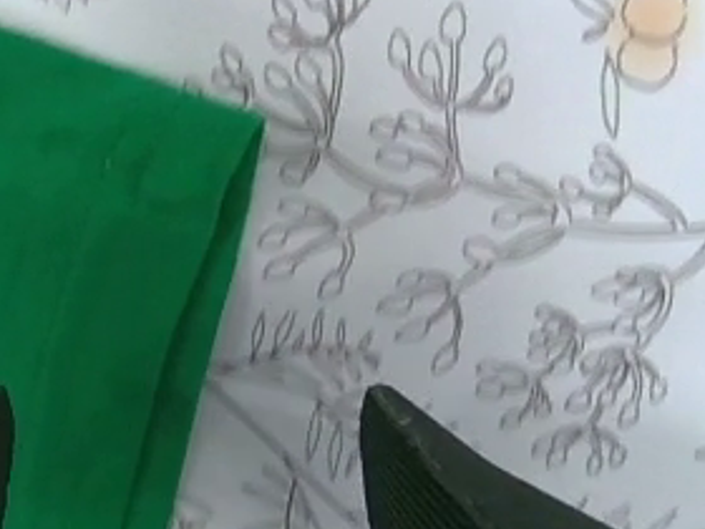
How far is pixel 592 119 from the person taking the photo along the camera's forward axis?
172 millimetres

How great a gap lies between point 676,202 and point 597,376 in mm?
32

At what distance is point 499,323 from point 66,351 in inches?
2.94

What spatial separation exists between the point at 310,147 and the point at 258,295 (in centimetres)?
2.7

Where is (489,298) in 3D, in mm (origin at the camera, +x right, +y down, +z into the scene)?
(23, 6, 175)

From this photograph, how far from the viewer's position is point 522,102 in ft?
0.556

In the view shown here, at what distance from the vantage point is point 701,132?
17.4 centimetres

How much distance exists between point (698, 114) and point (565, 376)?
0.159ft

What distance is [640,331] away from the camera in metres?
0.179

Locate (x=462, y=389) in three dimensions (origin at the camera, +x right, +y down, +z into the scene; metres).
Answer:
(0.018, 0.022, 0.177)

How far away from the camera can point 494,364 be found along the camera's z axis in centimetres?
17.7

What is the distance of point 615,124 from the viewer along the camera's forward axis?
0.565 feet

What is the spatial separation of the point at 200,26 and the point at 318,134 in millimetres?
26

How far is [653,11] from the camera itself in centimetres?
17.0

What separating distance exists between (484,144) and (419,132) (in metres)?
0.011

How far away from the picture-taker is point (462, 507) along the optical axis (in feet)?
0.325

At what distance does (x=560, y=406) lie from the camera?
0.180 m

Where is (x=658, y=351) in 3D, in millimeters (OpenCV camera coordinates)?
(52, 15, 180)
